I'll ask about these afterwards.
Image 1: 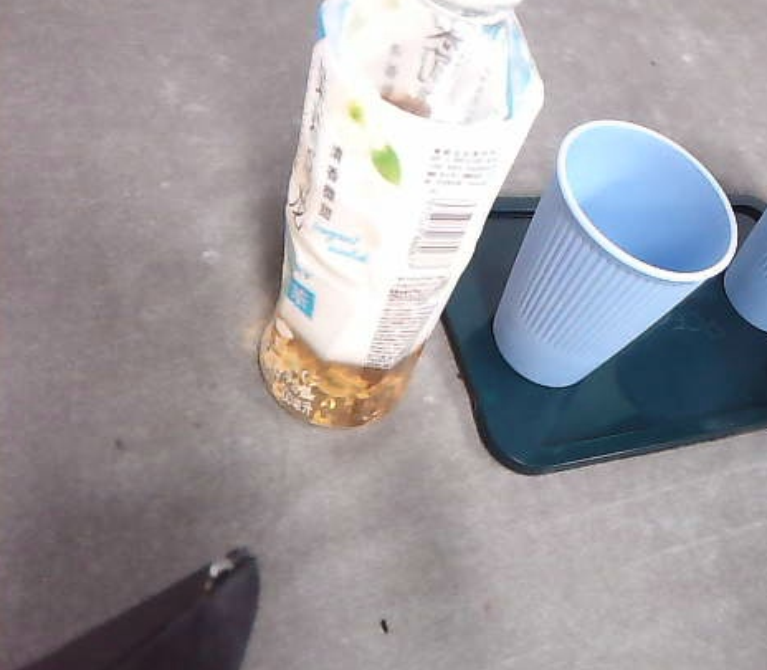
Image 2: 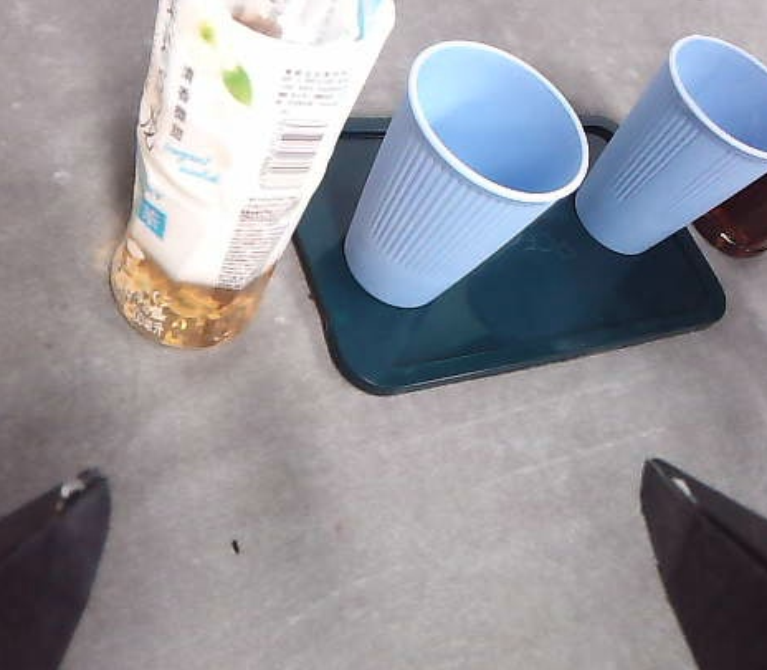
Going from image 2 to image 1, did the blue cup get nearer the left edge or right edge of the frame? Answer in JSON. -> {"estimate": "right edge"}
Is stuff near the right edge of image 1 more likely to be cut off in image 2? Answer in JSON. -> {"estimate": "no"}
